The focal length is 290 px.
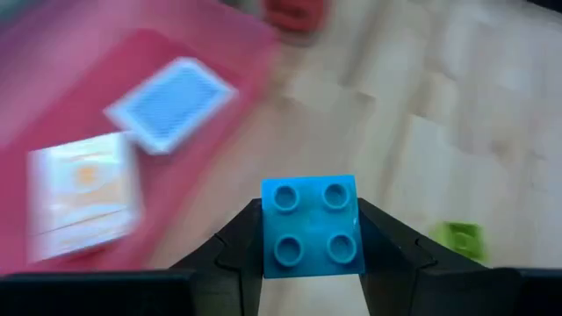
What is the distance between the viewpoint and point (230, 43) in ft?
0.92

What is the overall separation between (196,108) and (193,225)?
10.2 cm

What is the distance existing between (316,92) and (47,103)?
261mm

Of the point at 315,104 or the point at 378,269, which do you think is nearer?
the point at 378,269

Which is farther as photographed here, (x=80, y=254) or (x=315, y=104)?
(x=315, y=104)

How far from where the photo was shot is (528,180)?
0.925 ft

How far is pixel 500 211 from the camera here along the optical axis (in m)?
0.26

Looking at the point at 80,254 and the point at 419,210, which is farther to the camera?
the point at 419,210

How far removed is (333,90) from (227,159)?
136mm

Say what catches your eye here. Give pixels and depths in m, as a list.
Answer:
- blue block (311,226): 0.090 m

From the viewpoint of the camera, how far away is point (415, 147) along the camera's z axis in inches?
11.23

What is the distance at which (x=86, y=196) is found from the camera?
8.40 inches

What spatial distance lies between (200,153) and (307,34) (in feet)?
0.64

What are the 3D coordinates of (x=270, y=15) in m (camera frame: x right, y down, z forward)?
(-0.015, -0.167, 0.325)

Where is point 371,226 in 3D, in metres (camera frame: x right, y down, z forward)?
(0.026, 0.019, 0.082)

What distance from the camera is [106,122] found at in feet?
0.87

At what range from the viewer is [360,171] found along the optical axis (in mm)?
268

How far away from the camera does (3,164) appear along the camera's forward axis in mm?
239
